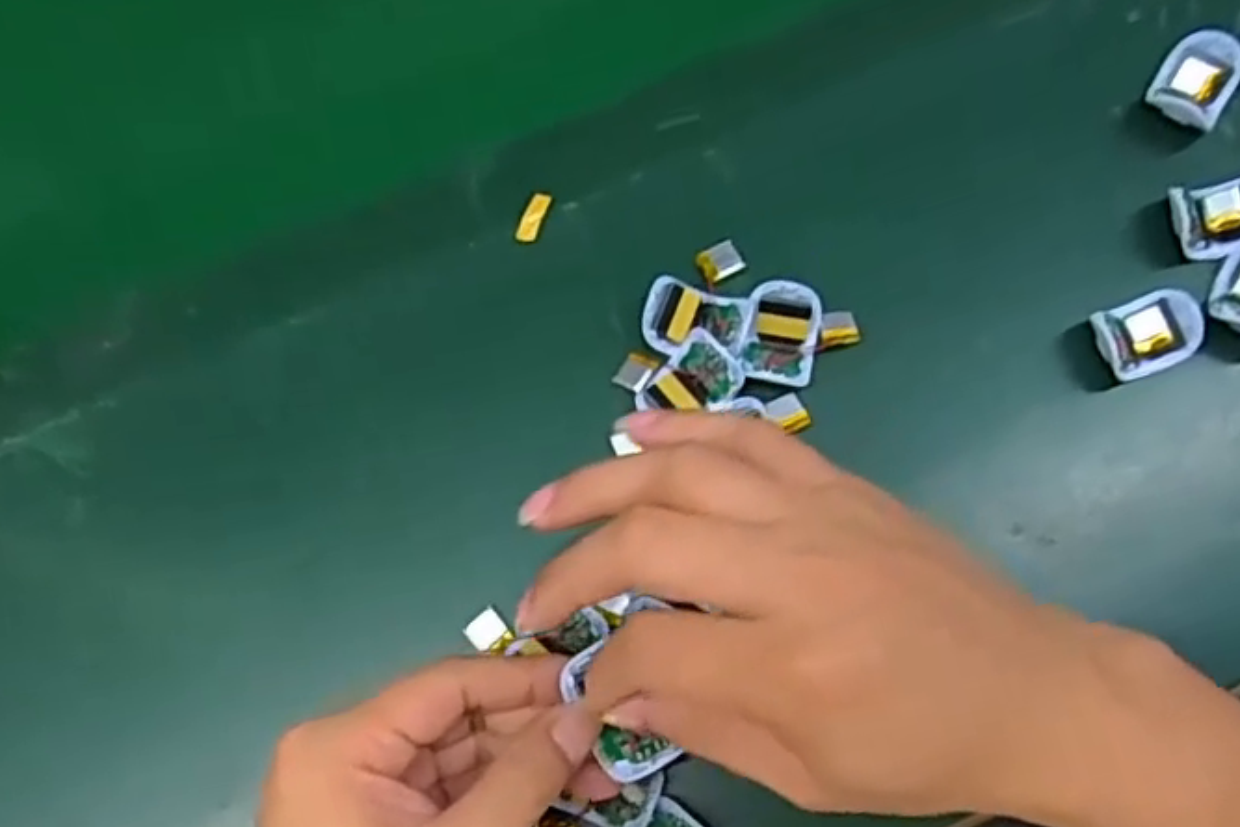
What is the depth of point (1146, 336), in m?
0.430
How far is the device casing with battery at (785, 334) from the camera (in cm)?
43.3
